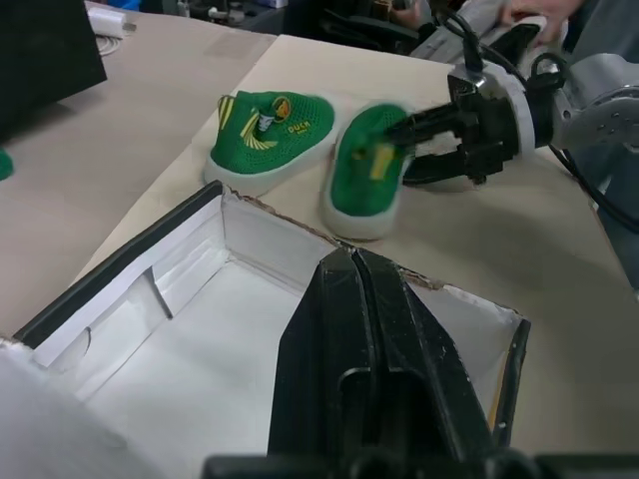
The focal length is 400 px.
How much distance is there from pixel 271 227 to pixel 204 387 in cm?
9.4

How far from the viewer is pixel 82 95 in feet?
1.28

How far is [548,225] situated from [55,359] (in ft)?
1.21

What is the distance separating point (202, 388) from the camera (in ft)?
0.67

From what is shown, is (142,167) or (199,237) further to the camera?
(142,167)

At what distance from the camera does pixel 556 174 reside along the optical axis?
1.313ft

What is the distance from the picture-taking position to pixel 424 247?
0.31 m

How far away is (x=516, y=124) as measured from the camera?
29.7 cm

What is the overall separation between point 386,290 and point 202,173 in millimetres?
287

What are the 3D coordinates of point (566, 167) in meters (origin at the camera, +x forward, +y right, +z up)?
(0.403, 0.257, 0.076)

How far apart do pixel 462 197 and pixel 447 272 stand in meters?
0.10

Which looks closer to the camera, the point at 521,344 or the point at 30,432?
the point at 30,432

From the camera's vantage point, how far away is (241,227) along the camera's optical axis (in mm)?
239

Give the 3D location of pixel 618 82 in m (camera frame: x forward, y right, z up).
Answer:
(0.270, 0.209, 0.110)

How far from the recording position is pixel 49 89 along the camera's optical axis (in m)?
0.32

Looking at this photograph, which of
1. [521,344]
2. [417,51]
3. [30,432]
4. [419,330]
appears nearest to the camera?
[419,330]

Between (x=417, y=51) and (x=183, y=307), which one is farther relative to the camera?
(x=417, y=51)

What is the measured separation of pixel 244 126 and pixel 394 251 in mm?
158

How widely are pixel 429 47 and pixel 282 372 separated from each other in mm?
988

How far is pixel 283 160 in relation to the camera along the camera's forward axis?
337mm

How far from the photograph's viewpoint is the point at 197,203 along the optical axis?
0.22 meters

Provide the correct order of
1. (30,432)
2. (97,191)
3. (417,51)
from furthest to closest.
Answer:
(417,51), (97,191), (30,432)

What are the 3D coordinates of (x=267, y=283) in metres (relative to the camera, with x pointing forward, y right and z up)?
(0.255, -0.033, -0.028)
